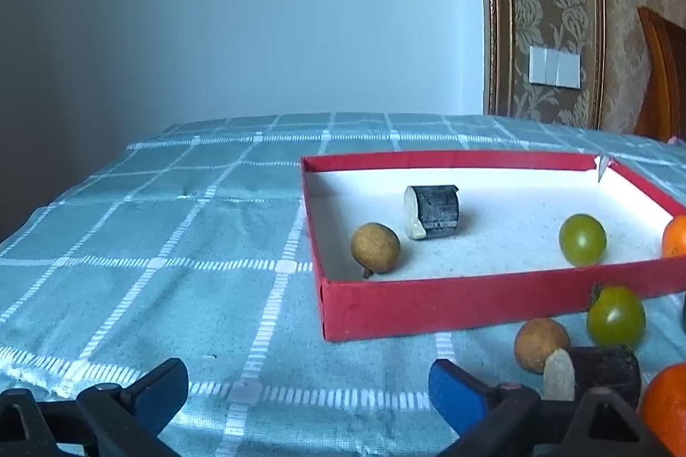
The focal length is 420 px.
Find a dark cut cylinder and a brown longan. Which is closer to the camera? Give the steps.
Dark cut cylinder: pixel (433, 211), depth ~ 24.4 cm
Brown longan: pixel (375, 257), depth ~ 21.9 cm
Compare the depths: 21.9 < 24.4
Answer: brown longan
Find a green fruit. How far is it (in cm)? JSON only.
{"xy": [582, 239], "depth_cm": 21.5}
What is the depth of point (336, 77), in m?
0.80
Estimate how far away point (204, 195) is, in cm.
35.8
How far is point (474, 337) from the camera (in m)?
0.19
